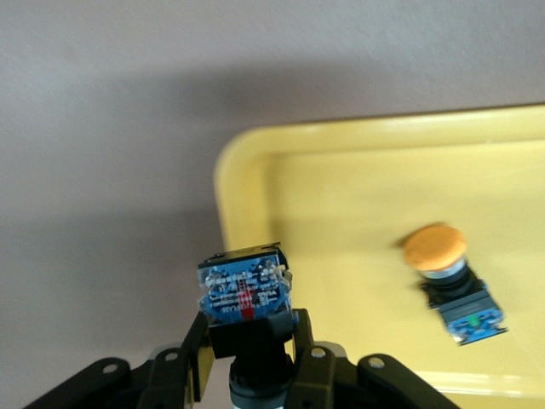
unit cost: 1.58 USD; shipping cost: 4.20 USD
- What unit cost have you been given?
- The unit cost is 1.58 USD.
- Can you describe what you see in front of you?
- I see a yellow tray on a plain grey surface, with a device inside it that has a round orange top and a black and blue body. At the bottom of the view are black gripper parts, with a blue, white and red patterned block between them.
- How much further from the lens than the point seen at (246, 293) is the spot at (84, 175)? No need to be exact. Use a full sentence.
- The camera's distance to the spot at (84, 175) is greater than its distance to the point seen at (246, 293) by 12 cm.
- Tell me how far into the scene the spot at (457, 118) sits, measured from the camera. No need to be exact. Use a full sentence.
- The estimated depth of the spot at (457, 118) from the camera is 18 cm.
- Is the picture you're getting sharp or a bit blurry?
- A bit blurry.
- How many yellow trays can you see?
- I can see one yellow tray.
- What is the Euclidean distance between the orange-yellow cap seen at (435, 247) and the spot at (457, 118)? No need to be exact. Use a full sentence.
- The orange-yellow cap seen at (435, 247) and the spot at (457, 118) sit about 8 cm from each other.
